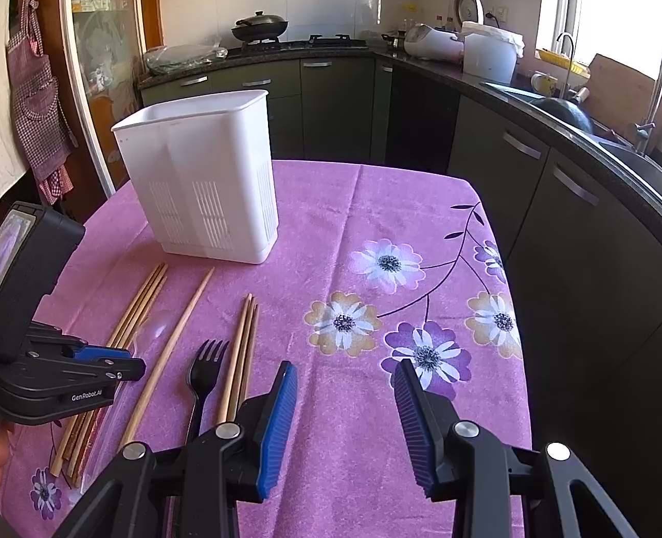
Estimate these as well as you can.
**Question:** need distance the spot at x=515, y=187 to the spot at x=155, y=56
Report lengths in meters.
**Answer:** Approximately 1.824m.

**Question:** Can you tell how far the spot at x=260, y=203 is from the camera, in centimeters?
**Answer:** Approximately 26.8cm.

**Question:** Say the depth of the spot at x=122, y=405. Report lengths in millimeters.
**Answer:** Approximately 198mm.

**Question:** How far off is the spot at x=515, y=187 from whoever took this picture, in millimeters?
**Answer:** Approximately 659mm.

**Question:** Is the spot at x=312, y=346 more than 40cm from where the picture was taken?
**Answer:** Nope.

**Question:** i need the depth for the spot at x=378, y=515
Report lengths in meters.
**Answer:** Approximately 0.148m.

